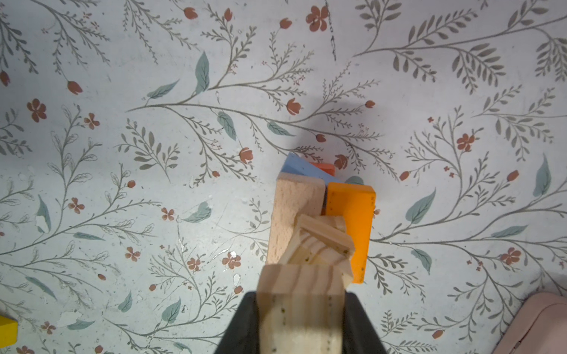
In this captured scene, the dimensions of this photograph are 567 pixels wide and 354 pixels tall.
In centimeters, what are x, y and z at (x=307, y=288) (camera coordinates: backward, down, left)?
(-8.9, 3.6, -0.9)

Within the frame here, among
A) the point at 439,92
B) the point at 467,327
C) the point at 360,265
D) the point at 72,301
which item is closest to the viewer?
the point at 360,265

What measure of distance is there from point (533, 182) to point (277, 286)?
22.6 cm

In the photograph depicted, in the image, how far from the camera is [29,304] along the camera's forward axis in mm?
277

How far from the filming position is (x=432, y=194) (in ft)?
0.651

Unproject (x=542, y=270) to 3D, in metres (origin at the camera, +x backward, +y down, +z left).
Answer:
(-0.205, 0.076, -0.226)

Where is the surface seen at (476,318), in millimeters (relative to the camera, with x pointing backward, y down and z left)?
(-225, 123, -180)

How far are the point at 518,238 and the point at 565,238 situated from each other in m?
0.038

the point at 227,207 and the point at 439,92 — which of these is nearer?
the point at 439,92

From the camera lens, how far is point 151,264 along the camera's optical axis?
24.8 centimetres

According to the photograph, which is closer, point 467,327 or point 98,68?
point 98,68

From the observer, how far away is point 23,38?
203mm

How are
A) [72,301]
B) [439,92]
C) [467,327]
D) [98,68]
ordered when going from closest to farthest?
[439,92]
[98,68]
[467,327]
[72,301]

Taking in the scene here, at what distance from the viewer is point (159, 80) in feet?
0.655

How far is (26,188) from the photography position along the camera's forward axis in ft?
0.789

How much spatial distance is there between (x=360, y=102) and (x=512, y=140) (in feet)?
0.396

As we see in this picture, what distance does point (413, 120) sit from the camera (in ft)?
0.605

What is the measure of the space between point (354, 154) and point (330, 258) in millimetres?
103

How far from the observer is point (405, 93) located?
18.0 centimetres

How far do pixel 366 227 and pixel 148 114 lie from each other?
18.5 centimetres

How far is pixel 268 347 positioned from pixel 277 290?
0.063ft

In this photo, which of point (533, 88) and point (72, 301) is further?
point (72, 301)

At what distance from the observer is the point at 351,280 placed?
0.391 feet
